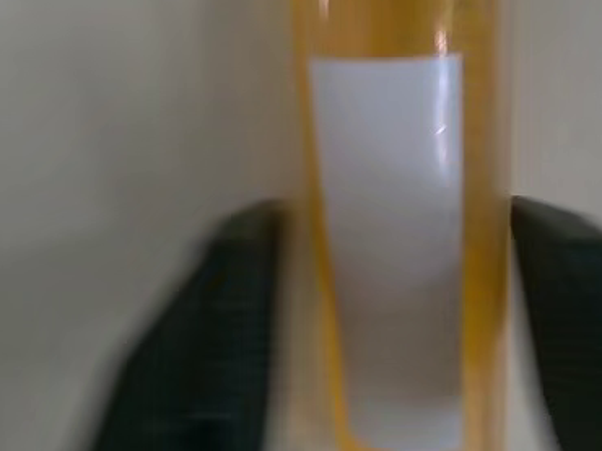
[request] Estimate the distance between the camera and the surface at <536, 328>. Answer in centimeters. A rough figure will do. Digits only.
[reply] 9
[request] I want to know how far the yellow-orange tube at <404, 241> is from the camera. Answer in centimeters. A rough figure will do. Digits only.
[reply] 8
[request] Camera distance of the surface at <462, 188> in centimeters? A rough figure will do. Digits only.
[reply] 8
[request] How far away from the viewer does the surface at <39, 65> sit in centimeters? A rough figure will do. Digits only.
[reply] 10
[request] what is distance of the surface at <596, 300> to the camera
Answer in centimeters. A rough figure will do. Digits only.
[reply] 7
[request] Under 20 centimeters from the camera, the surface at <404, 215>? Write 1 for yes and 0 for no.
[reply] 1
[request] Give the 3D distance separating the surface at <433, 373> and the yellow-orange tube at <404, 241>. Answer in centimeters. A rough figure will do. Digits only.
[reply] 2
